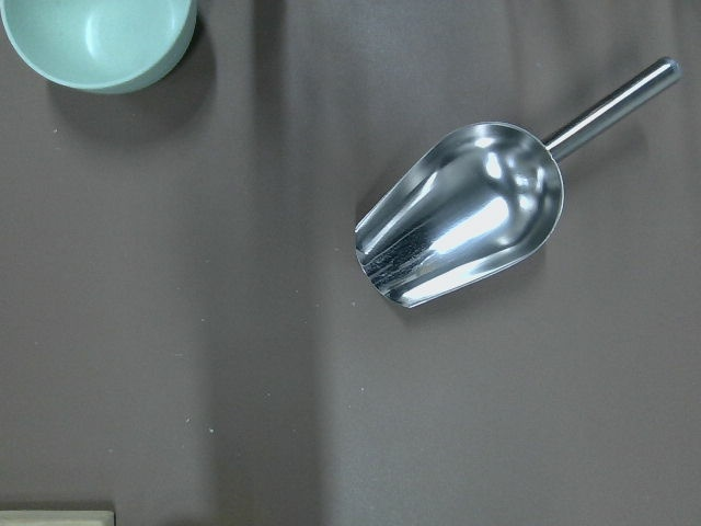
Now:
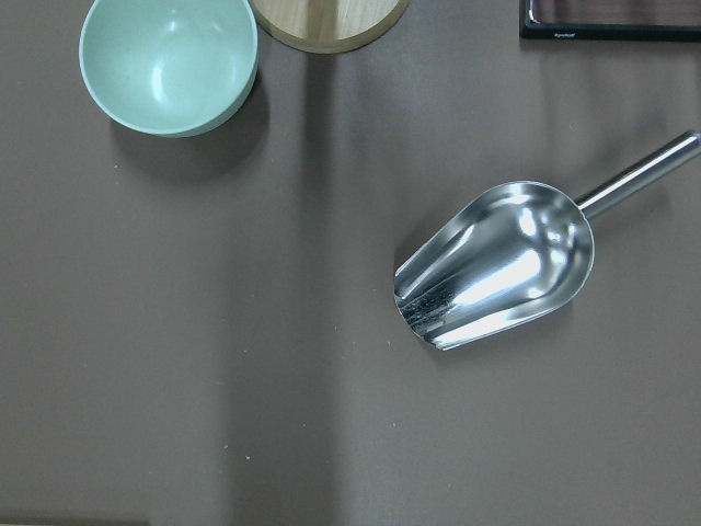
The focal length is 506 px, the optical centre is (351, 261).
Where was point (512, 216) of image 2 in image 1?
[477, 161]
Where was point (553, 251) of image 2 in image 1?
[522, 197]
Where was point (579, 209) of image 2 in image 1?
[547, 150]
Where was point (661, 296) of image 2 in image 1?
[638, 240]
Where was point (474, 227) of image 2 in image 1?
[438, 174]
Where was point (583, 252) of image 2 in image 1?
[552, 196]
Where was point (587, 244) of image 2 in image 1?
[556, 188]
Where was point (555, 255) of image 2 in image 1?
[524, 201]
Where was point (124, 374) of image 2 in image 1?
[77, 349]
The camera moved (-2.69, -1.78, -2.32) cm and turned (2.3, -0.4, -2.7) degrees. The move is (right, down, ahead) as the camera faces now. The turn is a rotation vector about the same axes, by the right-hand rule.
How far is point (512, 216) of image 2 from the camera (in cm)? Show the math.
In image 1: (477, 161)
Lens distortion: small
With the camera's turn undone = (477, 161) rotated by (-2.3, 0.4, 2.7) degrees = (484, 188)
Parallax in x = 484 - 512 = -28 px
Pixels from centre = 484 - 351 = 133 px
Depth = (focal length * move right - pixels from centre * move ahead) / parallax = (506 * (-2.69) - 133 * (-2.32)) / (-28) = (-1361.14 - (-308.56)) / (-28) = -1052.58 / (-28) = 37.6 cm
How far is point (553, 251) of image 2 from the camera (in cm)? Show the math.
In image 1: (522, 197)
Lens distortion: small
With the camera's turn undone = (522, 197) rotated by (-2.3, 0.4, 2.7) degrees = (528, 226)
Parallax in x = 528 - 553 = -25 px
Pixels from centre = 528 - 351 = 177 px
Depth = (focal length * move right - pixels from centre * move ahead) / parallax = (506 * (-2.69) - 177 * (-2.32)) / (-25) = (-1361.14 - (-410.64)) / (-25) = -950.5 / (-25) = 38.0 cm
